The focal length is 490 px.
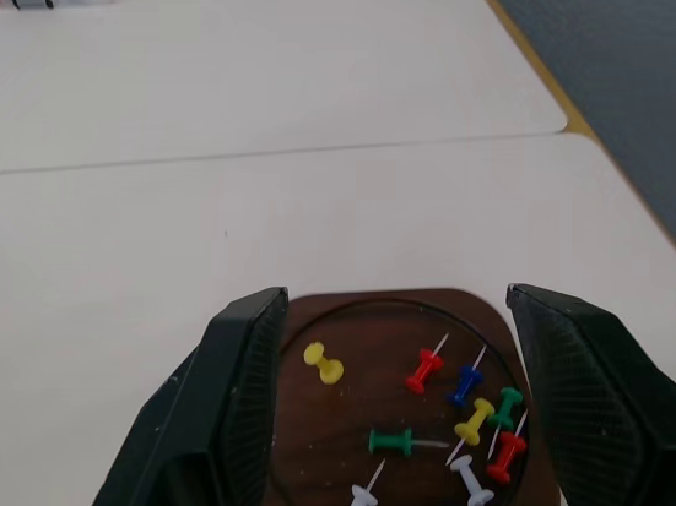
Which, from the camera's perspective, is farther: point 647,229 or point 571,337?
point 647,229

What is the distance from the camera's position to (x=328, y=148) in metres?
0.27

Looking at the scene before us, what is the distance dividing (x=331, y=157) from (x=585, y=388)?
21.6 cm

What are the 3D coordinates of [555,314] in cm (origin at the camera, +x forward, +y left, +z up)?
(7.9, -3.6, -1.0)

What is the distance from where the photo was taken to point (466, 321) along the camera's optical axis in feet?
0.64

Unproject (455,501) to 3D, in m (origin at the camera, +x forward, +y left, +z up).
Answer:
(0.155, -0.039, -0.082)

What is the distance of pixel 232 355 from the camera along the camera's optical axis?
0.07 meters

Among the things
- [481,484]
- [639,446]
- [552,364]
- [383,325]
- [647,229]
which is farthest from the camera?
[647,229]

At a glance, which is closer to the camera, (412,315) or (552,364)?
(552,364)

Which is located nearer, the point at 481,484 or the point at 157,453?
the point at 157,453

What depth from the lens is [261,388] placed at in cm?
7.5

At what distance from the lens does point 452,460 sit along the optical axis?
163mm

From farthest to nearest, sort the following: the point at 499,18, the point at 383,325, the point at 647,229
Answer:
the point at 499,18 → the point at 647,229 → the point at 383,325

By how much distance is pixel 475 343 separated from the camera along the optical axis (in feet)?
0.63

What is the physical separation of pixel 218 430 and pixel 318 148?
22.7 centimetres

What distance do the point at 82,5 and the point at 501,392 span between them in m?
0.42

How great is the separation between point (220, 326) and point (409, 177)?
19.9 centimetres

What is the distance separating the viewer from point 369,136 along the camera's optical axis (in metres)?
0.28

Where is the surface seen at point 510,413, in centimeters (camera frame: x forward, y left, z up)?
(17.5, -6.4, -5.9)

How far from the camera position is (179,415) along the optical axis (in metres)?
0.06

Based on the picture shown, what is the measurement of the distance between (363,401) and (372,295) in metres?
0.05

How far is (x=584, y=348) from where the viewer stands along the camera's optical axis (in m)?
0.07

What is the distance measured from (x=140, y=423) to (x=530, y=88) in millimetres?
330
